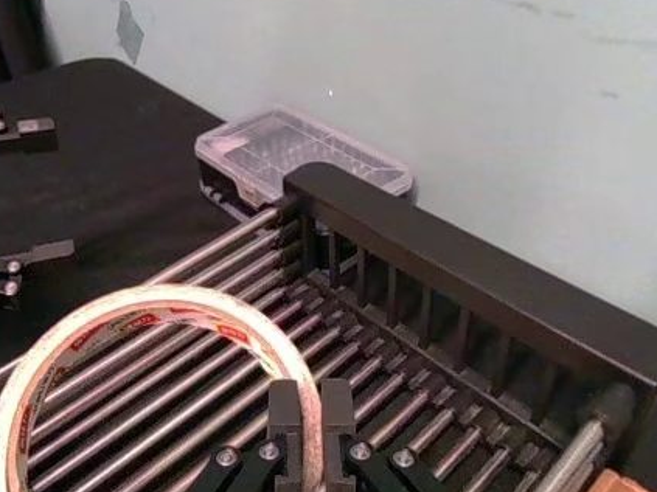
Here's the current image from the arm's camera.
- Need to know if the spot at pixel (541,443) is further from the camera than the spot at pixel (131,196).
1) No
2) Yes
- 1) No
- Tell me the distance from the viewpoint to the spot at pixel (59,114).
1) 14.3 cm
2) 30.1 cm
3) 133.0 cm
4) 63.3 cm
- 4) 63.3 cm
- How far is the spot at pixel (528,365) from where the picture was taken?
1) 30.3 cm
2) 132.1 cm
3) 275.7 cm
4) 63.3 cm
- 1) 30.3 cm
